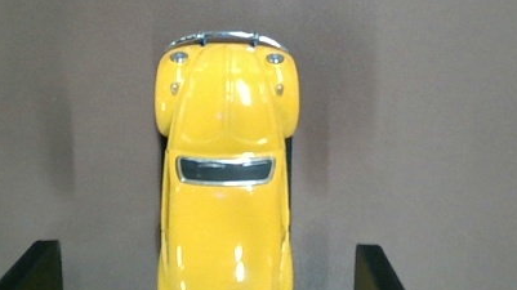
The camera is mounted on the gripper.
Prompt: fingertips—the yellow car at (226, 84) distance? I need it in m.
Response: 0.059 m

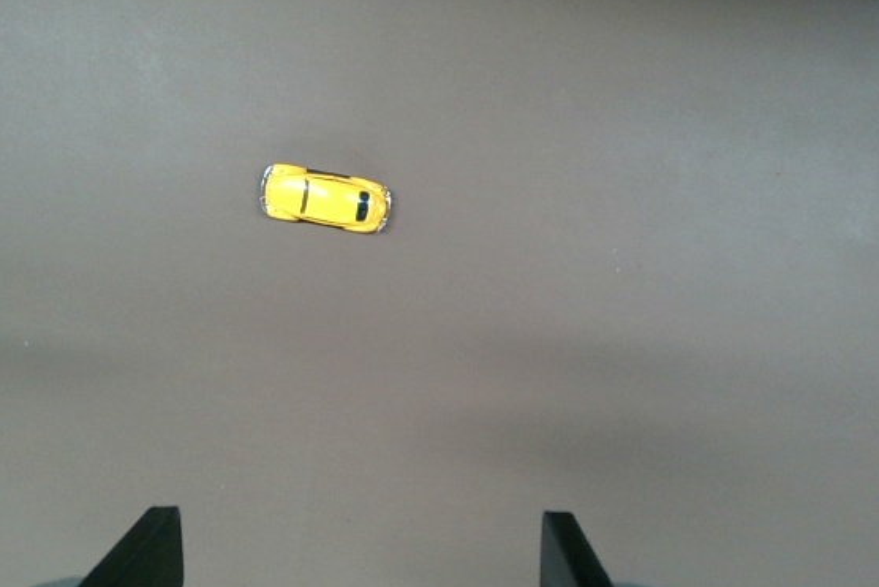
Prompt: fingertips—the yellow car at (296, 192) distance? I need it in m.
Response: 0.393 m

